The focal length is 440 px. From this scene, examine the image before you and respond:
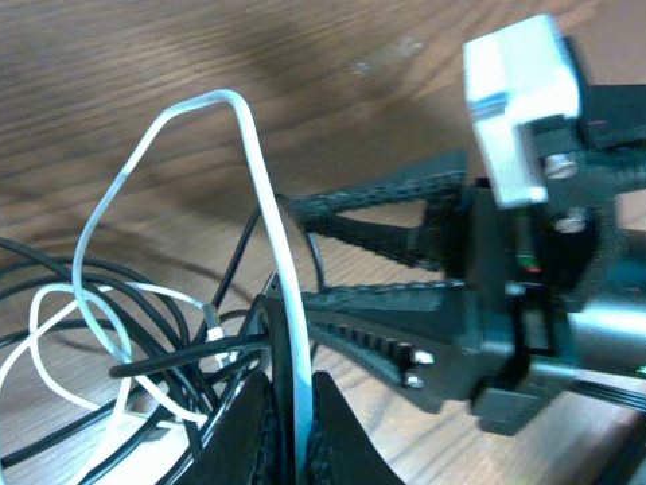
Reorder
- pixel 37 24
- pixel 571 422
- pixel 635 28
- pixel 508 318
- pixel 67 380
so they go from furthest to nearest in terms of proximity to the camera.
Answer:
pixel 635 28 > pixel 571 422 > pixel 37 24 > pixel 67 380 > pixel 508 318

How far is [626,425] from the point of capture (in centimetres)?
44.3

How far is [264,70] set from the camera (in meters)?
0.331

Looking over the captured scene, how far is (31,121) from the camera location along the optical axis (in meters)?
0.254

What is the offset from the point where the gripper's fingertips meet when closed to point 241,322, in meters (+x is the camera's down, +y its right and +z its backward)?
(0.020, -0.048, -0.198)

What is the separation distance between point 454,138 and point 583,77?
30.3 centimetres

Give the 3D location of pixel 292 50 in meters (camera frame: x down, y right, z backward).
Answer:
(-0.152, -0.025, -0.345)

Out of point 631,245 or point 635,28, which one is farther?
point 635,28

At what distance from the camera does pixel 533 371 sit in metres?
0.131

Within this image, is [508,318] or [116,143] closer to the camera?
[508,318]

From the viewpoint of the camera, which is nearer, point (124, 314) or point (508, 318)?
point (508, 318)

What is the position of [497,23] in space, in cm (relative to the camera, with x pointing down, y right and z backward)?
(-22.6, 17.9, -46.1)

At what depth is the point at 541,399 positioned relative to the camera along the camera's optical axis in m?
0.139

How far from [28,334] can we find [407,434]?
0.880 feet

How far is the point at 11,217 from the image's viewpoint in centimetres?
24.2

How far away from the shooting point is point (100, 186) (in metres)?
0.266

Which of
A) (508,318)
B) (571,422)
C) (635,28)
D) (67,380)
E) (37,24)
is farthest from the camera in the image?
(635,28)

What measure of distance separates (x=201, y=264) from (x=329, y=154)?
0.133 m

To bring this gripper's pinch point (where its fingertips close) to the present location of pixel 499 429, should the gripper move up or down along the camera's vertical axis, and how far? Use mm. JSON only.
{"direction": "down", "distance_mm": 33}

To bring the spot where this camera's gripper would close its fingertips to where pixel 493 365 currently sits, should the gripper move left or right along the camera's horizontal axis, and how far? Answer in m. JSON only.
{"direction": "right", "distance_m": 0.060}

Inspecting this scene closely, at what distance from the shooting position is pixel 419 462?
13.29 inches

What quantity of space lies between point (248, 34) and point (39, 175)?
0.599ft

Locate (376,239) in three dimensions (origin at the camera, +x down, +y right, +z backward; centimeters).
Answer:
(-0.2, 2.5, -21.4)

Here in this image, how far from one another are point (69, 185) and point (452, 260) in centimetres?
22.7

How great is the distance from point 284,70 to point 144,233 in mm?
167

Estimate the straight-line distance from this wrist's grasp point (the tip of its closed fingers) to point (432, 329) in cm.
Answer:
6.2

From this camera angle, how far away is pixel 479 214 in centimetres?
16.7
